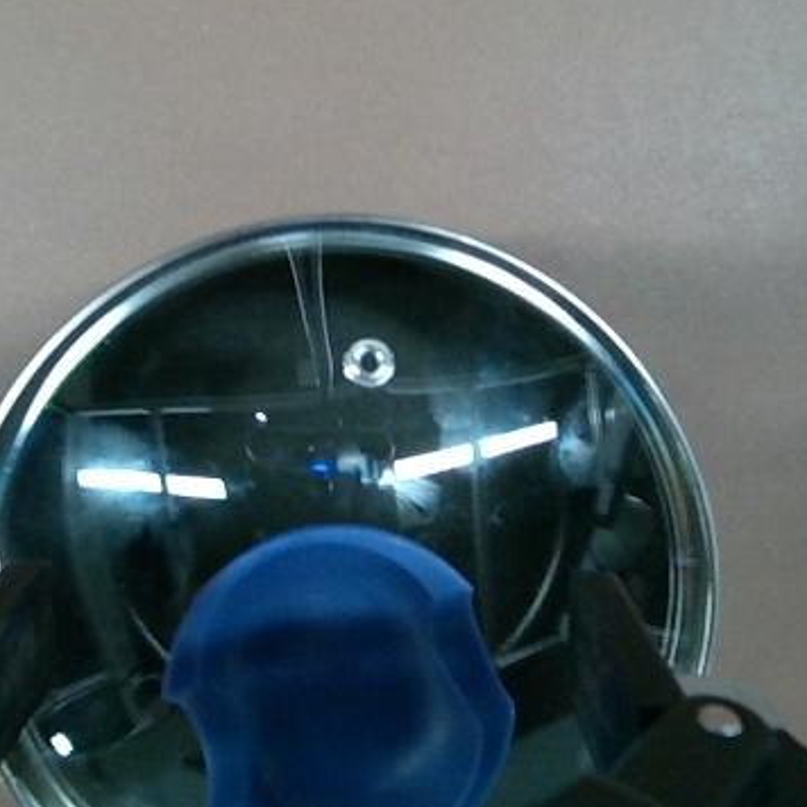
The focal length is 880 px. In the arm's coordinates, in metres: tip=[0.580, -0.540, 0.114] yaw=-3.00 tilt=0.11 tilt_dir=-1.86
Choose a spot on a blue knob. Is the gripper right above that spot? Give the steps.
Blue knob: at (332, 674)
Where the gripper would land: (312, 620)
Gap right in the picture ≈ 0.004 m
Gap up in the picture ≈ -0.004 m
Picture right, in the arm's axes = (cos(yaw), sin(yaw)) = (cos(-3.00), sin(-3.00)) = (-0.990, -0.141)
Picture up, in the arm's axes = (-sin(yaw), cos(yaw)) = (0.141, -0.990)
Move = gap right × picture right + gap up × picture up = 0.004 × (-0.990, -0.141) + (-0.004) × (0.141, -0.990) = (-0.005, 0.003) m
New position = tip + move = (0.580, -0.540) + (-0.005, 0.003) = (0.575, -0.537) m
Distance to move = √((-0.005)² + 0.003²) = 0.006 m
Lined up (within 0.02 m)? 0.006 < 0.02, so yes
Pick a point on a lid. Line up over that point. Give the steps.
Lid: at (384, 375)
Where the gripper would land: (312, 620)
Gap right in the picture ≈ 0.016 m
Gap up in the picture ≈ 0.043 m
Picture right, in the arm's axes = (cos(yaw), sin(yaw)) = (cos(-3.00), sin(-3.00)) = (-0.990, -0.141)
Picture up, in the arm's axes = (-sin(yaw), cos(yaw)) = (0.141, -0.990)
Move = gap right × picture right + gap up × picture up = 0.016 × (-0.990, -0.141) + 0.043 × (0.141, -0.990) = (-0.010, -0.045) m
New position = tip + move = (0.580, -0.540) + (-0.010, -0.045) = (0.570, -0.585) m
Distance to move = √((-0.010)² + (-0.045)²) = 0.046 m
Lined up before the move (within 0.02 m)? 0.046 ≥ 0.02, so no
